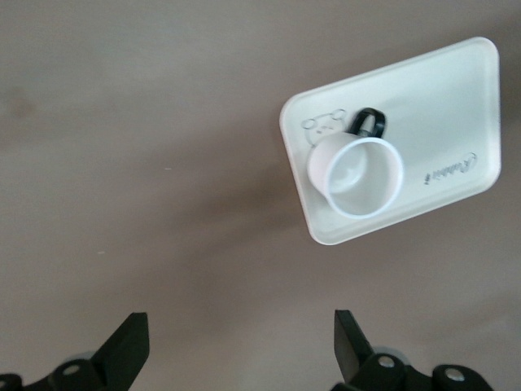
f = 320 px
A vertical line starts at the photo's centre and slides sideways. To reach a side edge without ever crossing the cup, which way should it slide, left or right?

left

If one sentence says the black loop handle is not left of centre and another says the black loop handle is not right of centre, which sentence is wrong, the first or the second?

the second

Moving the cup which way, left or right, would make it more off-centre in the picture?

right

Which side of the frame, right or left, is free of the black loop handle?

left

